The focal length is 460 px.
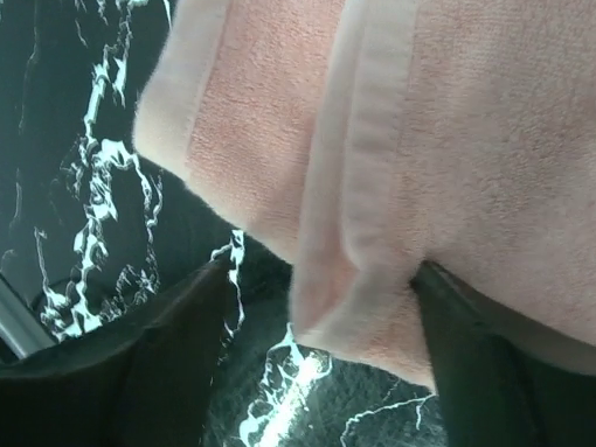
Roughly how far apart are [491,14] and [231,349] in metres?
0.176

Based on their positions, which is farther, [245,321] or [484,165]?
[245,321]

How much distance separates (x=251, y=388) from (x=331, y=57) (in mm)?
154

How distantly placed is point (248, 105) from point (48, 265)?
0.220 meters

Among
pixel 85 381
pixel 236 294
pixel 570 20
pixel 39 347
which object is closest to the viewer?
pixel 85 381

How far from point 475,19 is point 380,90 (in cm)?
3.1

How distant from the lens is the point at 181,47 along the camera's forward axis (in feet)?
0.496

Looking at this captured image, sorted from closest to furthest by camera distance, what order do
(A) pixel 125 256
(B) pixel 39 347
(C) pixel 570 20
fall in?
(C) pixel 570 20 → (A) pixel 125 256 → (B) pixel 39 347

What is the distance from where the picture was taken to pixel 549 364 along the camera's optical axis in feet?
0.212

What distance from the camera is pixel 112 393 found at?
73mm

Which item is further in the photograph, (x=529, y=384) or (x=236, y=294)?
(x=236, y=294)

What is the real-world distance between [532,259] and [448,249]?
0.072 feet

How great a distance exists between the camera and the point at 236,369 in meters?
0.221

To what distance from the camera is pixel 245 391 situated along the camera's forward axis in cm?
22.1

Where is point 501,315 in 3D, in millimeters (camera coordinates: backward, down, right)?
(-95, 20, 43)

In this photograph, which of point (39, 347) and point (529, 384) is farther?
point (39, 347)

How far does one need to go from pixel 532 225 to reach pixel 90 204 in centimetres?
23.2

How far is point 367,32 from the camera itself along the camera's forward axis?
0.418ft

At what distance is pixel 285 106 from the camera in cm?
14.8

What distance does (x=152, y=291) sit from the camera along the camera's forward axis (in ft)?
0.809

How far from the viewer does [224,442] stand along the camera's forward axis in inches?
9.34

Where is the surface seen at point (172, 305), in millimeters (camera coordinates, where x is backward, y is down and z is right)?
(-106, 18, -28)

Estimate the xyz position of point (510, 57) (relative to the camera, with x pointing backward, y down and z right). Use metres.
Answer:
(-0.109, -0.041, 0.053)
